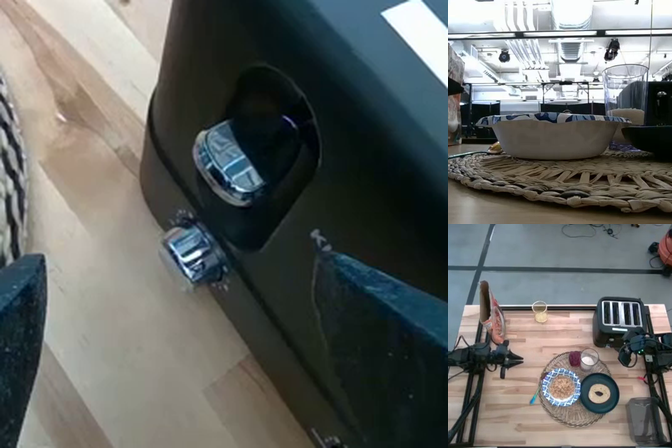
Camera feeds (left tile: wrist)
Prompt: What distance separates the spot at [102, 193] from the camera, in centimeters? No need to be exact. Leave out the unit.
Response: 27

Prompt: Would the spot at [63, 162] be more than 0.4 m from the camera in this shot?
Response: no

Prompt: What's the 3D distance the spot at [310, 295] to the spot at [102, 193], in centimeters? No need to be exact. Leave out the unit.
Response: 14

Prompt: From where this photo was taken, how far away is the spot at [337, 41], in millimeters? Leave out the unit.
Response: 119

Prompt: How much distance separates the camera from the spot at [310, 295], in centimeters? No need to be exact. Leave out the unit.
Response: 17

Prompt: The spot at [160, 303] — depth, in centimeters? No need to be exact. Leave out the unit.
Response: 26

